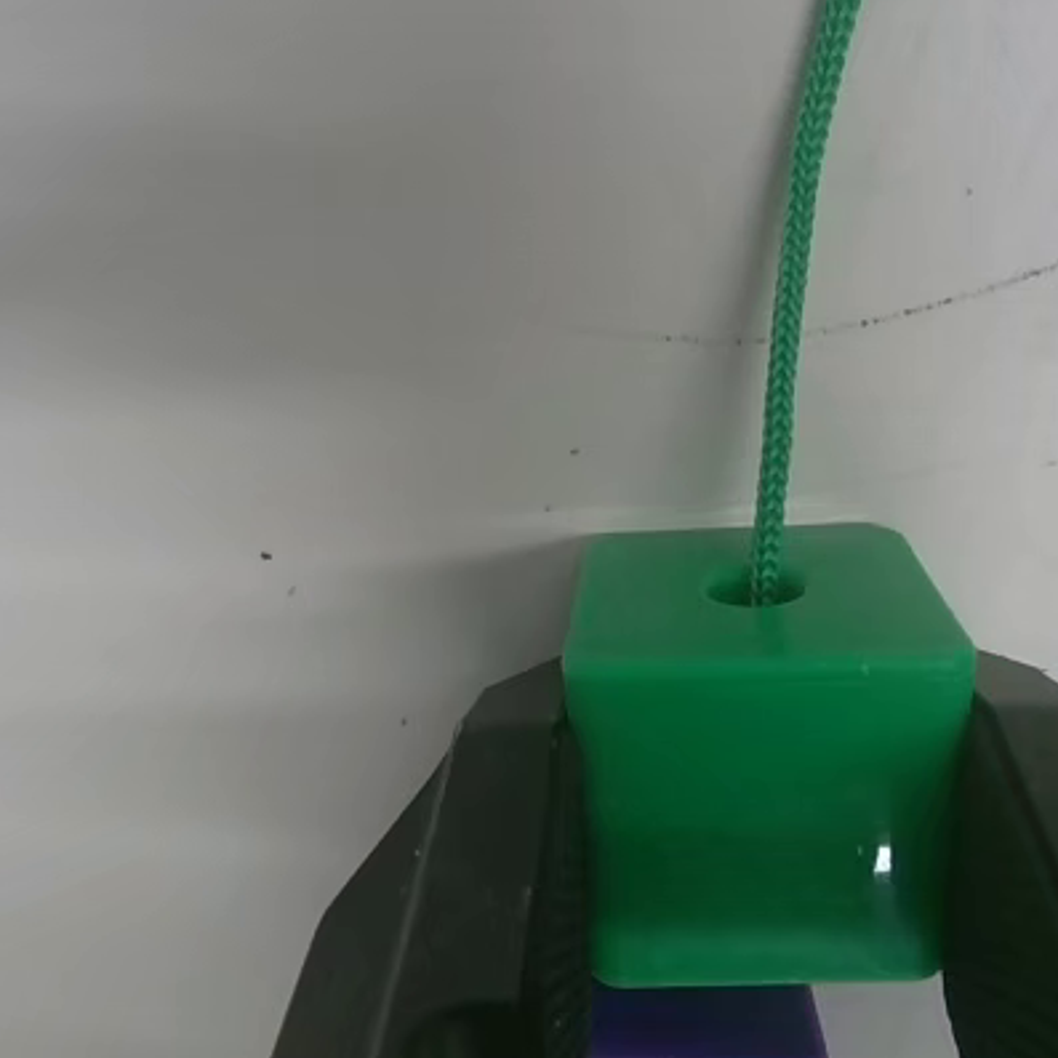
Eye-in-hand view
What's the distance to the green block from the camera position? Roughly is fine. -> Roughly 75 mm.
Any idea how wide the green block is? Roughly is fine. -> I'd put it at 27 mm.
